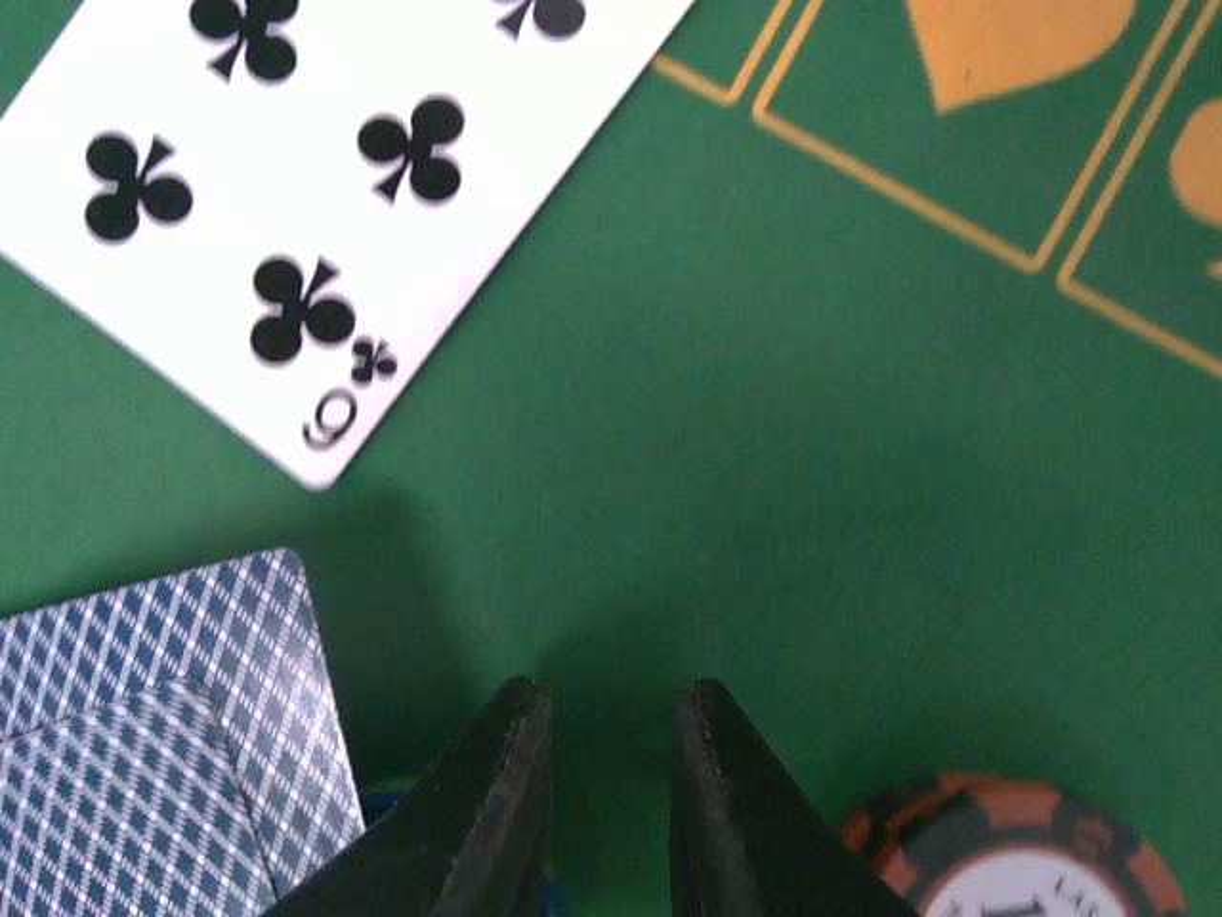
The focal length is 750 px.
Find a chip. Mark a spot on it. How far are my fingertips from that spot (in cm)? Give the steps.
Where the fingertips would meet: at (620, 722), depth ≈ 9.5 cm
Chip: at (1007, 849), depth ≈ 8.8 cm
Forward = object depth - fingertip depth = 8.8 - 9.5 = -0.7 cm
Right of the fingertips ≈ 4.6 cm
Down from the fingertips ≈ 1.3 cm
Distance = sqrt(forward^2 + right^2 + down^2) = sqrt((-0.7)^2 + 4.6^2 + 1.3^2) = 4.8 cm
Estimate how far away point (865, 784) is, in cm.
9.8
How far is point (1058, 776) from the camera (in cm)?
9.8
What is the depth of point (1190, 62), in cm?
9.7
